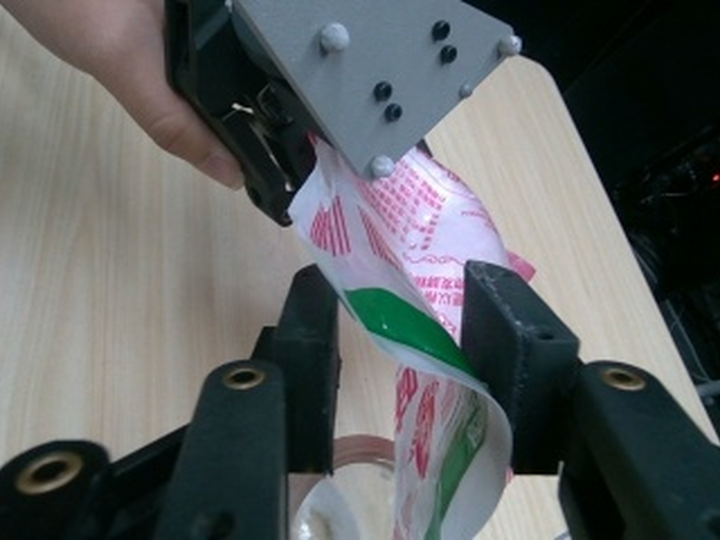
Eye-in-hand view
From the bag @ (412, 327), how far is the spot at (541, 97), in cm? 60.1 cm
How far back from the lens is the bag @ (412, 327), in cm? 8.6 cm
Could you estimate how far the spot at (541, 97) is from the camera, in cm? 60.1 cm
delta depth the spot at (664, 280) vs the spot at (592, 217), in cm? 106.9 cm
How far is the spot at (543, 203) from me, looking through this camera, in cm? 49.3 cm
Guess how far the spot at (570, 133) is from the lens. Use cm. 59.7 cm
